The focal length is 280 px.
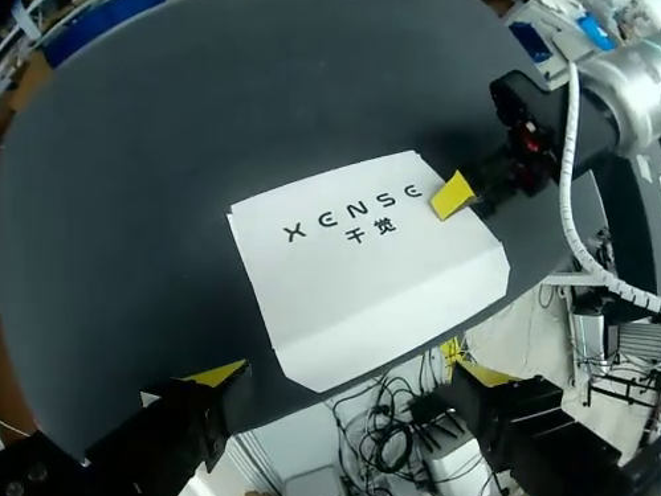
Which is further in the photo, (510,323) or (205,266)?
(510,323)

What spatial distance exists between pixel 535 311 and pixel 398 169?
56.86 inches

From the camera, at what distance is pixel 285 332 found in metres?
0.175

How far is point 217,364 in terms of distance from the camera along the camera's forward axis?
0.259 m

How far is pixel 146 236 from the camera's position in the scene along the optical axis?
0.265 m

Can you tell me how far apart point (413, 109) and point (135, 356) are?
1.517ft

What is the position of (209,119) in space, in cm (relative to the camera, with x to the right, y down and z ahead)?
(-14.7, -15.7, 29.2)

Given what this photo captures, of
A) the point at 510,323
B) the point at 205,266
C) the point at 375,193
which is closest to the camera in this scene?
the point at 375,193

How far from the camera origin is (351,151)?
31.1cm

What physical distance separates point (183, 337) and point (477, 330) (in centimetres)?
120.3

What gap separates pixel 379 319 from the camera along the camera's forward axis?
18.0 centimetres

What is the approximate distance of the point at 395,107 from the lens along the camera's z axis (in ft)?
1.078

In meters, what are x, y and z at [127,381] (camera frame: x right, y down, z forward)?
(-0.245, 0.150, 0.238)

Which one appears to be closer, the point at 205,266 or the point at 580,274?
the point at 205,266

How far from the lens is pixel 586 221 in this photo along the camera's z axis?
0.374 meters

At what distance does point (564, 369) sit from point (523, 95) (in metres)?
1.885

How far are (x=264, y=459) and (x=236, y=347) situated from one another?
98.3 centimetres

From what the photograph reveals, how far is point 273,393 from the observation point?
263mm

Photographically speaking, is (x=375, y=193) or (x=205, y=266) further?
(x=205, y=266)

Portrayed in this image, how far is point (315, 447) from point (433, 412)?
49.6 centimetres

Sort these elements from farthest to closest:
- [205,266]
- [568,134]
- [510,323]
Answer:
[510,323], [205,266], [568,134]

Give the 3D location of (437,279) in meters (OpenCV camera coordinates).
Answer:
(0.077, 0.022, 0.190)

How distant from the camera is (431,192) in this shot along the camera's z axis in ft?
0.786
